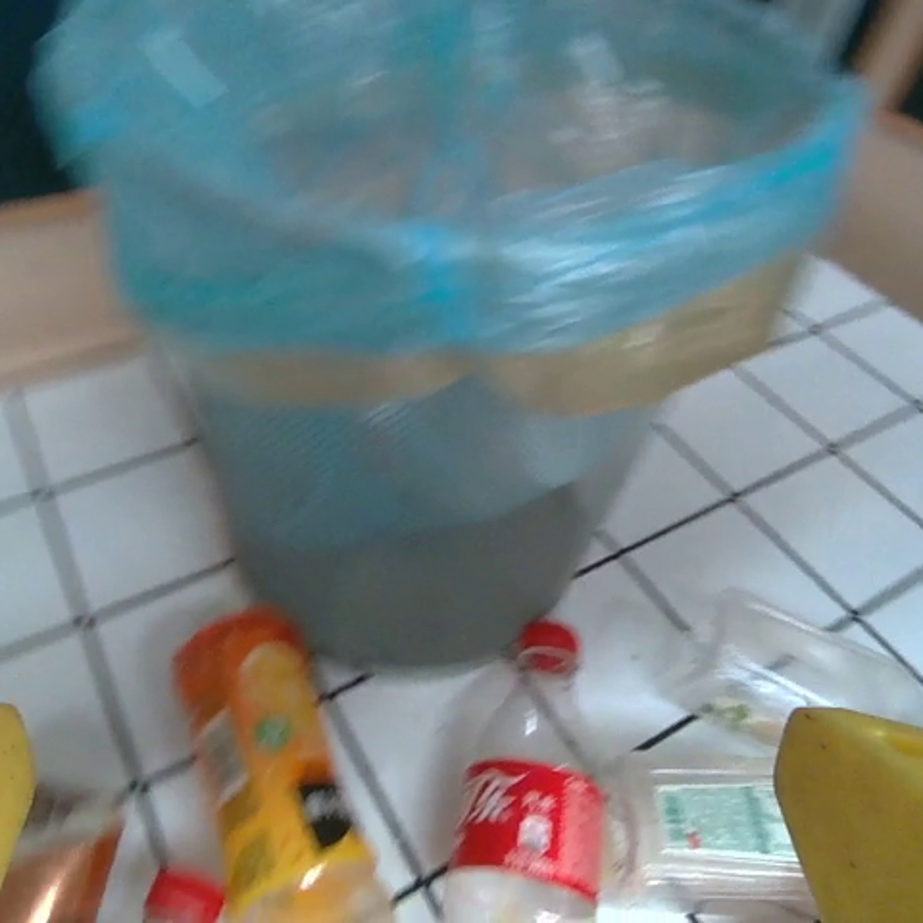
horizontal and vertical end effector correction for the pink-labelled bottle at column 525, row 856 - right by 5.0 centimetres / down by 19.6 centimetres
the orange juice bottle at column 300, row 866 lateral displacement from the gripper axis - left by 3.7 centimetres
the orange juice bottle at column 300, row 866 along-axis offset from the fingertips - 12.2 centimetres
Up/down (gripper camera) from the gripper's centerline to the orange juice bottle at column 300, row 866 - down
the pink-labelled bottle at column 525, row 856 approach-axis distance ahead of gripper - 12.8 centimetres
